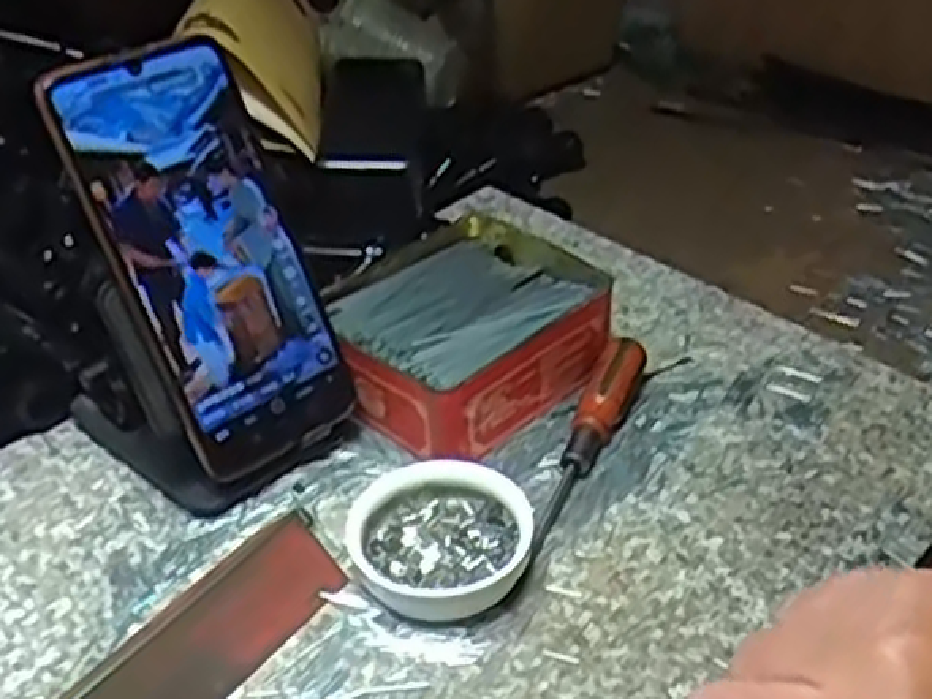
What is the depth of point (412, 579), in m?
0.431
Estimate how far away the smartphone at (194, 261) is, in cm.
45.1
